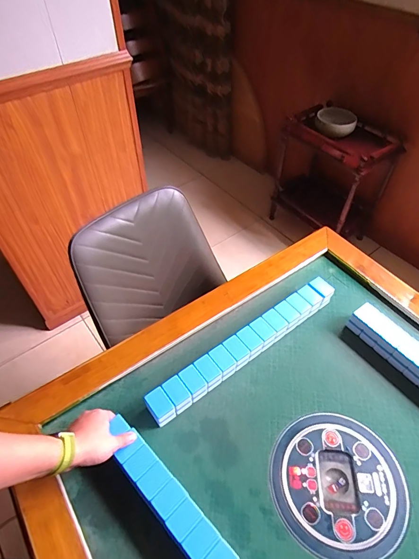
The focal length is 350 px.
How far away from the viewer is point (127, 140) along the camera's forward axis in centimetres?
120.6

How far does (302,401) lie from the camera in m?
0.698

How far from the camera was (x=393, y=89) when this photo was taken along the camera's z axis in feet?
5.067

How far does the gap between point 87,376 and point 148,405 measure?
15.1 cm

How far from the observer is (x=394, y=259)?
184.2 cm

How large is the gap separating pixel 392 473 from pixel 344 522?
0.120 m

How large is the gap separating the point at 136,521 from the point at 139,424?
0.156 meters

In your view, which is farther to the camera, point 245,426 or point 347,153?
point 347,153

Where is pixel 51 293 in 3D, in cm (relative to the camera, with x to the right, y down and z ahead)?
(-68.6, 6.3, 153.0)

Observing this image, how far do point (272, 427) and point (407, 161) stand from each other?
1467mm

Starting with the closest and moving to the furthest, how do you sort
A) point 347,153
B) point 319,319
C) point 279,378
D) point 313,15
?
point 279,378, point 319,319, point 347,153, point 313,15

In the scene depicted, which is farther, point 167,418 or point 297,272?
point 297,272

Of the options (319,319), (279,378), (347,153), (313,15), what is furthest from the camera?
(313,15)

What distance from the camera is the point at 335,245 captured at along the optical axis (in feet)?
3.074

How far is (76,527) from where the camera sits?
551mm

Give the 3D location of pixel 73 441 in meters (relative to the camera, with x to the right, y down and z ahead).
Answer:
(-0.199, 0.237, 0.514)

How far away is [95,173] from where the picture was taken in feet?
4.040

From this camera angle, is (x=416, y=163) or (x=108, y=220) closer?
(x=108, y=220)

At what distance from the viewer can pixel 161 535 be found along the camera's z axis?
555 mm

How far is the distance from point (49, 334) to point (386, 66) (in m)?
1.921

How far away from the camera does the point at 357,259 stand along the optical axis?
3.033ft

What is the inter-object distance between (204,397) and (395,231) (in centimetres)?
152.0

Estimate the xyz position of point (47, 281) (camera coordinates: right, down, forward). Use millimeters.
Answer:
(-683, 9, 1483)
